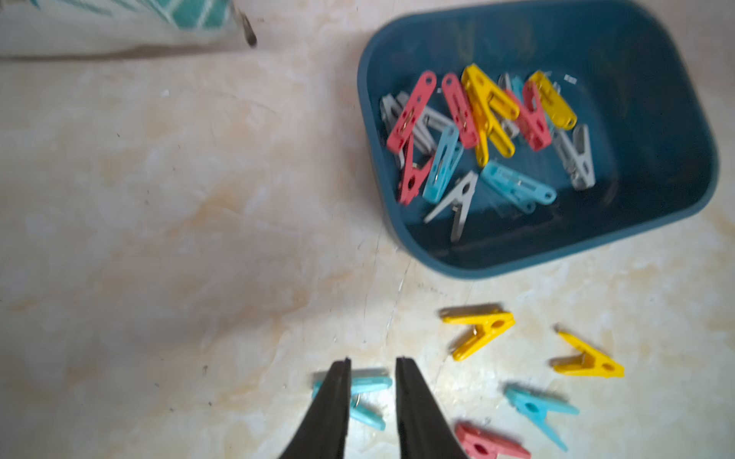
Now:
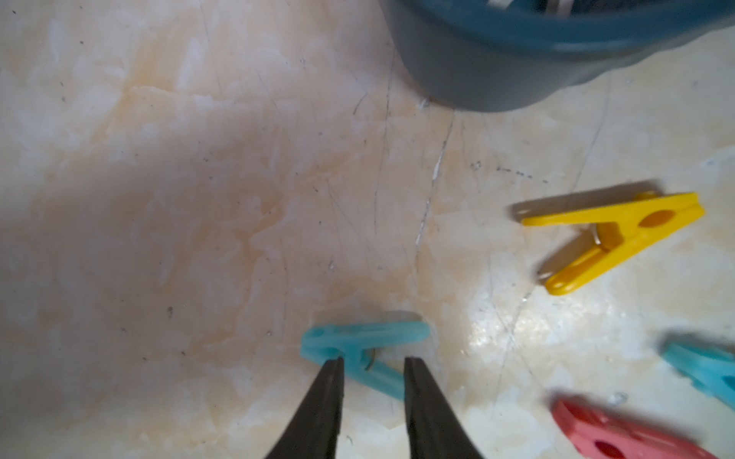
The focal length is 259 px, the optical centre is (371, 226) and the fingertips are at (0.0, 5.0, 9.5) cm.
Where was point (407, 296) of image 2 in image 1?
[379, 360]
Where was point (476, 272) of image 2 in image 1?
[418, 347]
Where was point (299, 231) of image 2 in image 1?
[316, 315]
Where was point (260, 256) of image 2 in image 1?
[286, 330]
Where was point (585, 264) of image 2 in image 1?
[470, 344]
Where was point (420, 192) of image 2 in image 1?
[391, 298]
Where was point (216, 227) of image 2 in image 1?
[256, 308]
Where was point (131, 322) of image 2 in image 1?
[167, 378]
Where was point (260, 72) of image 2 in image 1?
[304, 215]
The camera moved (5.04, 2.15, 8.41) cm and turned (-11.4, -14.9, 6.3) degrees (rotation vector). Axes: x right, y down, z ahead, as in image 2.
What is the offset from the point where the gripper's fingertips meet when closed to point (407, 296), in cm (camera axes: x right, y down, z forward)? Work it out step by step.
Same point in image 1: (379, 360)
Lens distortion: small
Without the rotation = (379, 360) rotated by (11.4, 14.9, -6.3) degrees = (457, 299)
Shift in x = 457 - 407 = 50 px
Pixels from centre = 457 - 371 = 86 px
Depth = (focal length * move right - pixels from centre * move ahead) / shift = (259 * 5.04 - 86 * 8.41) / 50 = (1305.36 - 723.26) / 50 = 582.1 / 50 = 11.6 cm
Right of the camera ~ 1.6 cm
Down from the camera ~ 3.0 cm
From the fingertips = (right, down, depth) - fingertips = (1.6, 3.0, 11.6) - (0.0, 5.0, 9.5) = (1.6, -2.0, 2.1) cm
Is that point where the fingertips would close? no
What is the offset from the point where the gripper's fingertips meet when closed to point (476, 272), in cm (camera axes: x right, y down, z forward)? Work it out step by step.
Same point in image 1: (418, 347)
Lens distortion: small
Without the rotation = (418, 347) rotated by (11.4, 14.9, -6.3) degrees = (498, 287)
Shift in x = 498 - 476 = 22 px
Pixels from centre = 498 - 371 = 127 px
Depth = (focal length * move right - pixels from centre * move ahead) / shift = (259 * 5.04 - 127 * 8.41) / 22 = (1305.36 - 1068.07) / 22 = 237.29 / 22 = 10.8 cm
Right of the camera = (x - centre x) * depth / focal length = (476 - 371) * 10.8 / 259 = 4.4 cm
Down from the camera = (y - centre y) * depth / focal length = (272 - 226) * 10.8 / 259 = 1.9 cm
From the fingertips = (right, down, depth) - fingertips = (4.4, 1.9, 10.8) - (0.0, 5.0, 9.5) = (4.4, -3.1, 1.3) cm
Is that point where the fingertips would close? no
